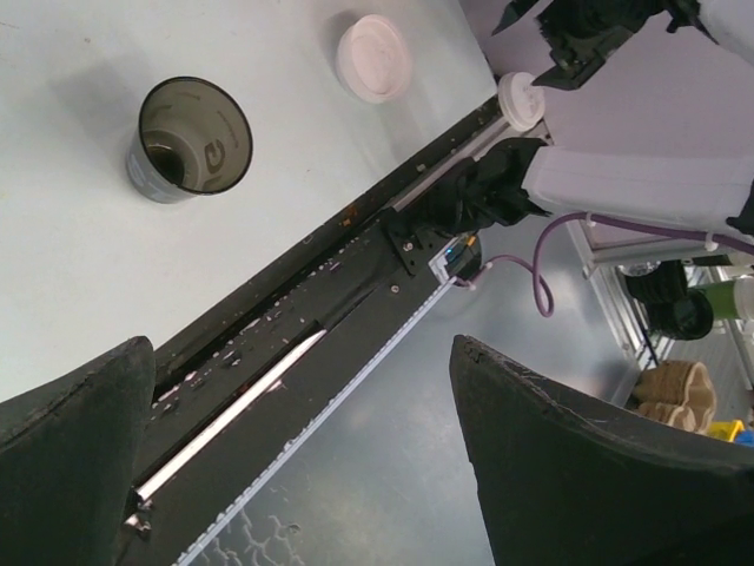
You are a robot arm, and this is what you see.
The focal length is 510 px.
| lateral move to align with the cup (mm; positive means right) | -101 |
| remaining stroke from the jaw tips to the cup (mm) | 302 |
